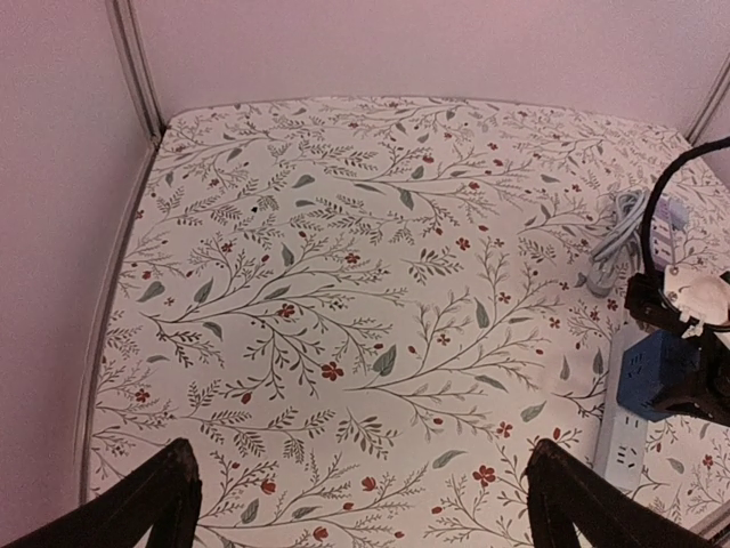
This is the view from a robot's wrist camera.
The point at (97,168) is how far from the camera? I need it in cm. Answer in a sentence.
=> I'd say 41.2 cm.
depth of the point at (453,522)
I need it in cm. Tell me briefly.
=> Depth: 26.3 cm.
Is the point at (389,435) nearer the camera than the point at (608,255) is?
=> Yes.
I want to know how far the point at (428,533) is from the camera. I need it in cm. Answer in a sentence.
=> The camera is 25.7 cm from the point at (428,533).
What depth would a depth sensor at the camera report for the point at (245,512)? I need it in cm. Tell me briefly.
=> Depth: 26.0 cm.
